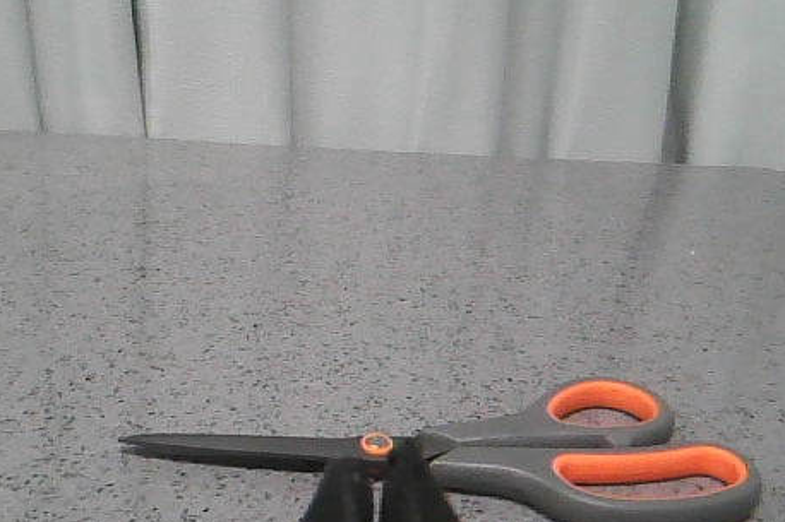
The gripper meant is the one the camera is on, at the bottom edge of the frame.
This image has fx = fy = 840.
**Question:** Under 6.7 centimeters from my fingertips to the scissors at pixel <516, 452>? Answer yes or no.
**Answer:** No

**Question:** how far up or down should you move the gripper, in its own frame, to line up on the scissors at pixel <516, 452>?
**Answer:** Down: 7.6 centimeters

